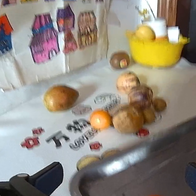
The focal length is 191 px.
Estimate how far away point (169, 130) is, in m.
0.300
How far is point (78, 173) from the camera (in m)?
0.218
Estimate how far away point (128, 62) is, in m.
0.577
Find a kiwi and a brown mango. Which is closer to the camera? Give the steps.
Kiwi: pixel (120, 60), depth ≈ 55.7 cm
Brown mango: pixel (60, 98), depth ≈ 33.4 cm
Compare the depths: 33.4 < 55.7
Closer: brown mango
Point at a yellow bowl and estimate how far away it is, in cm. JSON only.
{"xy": [157, 52], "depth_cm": 54.6}
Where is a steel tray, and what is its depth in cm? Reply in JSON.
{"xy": [148, 145], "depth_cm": 27.2}
